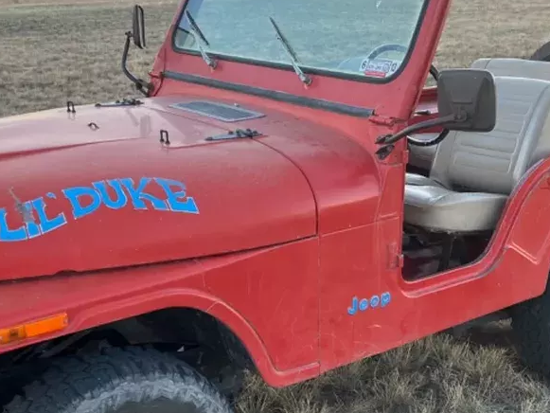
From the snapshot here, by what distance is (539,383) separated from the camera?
12.6ft

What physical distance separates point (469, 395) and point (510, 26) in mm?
18827

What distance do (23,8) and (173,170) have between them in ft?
109

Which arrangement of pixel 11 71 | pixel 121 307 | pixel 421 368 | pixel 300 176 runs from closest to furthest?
pixel 121 307, pixel 300 176, pixel 421 368, pixel 11 71

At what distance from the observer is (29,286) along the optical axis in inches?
86.5

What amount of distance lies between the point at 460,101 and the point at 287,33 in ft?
3.21

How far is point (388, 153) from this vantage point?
2.86 metres

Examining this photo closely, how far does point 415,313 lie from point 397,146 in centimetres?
61

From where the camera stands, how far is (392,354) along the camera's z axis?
412 centimetres

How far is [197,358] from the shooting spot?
115 inches

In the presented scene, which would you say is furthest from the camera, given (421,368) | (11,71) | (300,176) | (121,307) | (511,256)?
(11,71)

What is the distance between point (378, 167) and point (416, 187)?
91cm

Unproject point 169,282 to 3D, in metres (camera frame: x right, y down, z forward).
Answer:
(-0.30, 0.22, 2.35)

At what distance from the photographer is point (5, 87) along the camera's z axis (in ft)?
41.9

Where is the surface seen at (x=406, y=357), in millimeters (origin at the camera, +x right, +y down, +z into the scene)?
(650, 746, 4086)

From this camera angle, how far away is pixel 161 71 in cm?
387

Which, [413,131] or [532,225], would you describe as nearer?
[413,131]

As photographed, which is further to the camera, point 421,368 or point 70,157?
point 421,368

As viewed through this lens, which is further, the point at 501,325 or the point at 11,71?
the point at 11,71

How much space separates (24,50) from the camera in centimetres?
1776

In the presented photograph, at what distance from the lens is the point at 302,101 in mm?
3181

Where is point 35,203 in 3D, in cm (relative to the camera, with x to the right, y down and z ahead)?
(-65, -1, 229)

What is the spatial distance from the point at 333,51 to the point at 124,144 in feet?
3.09
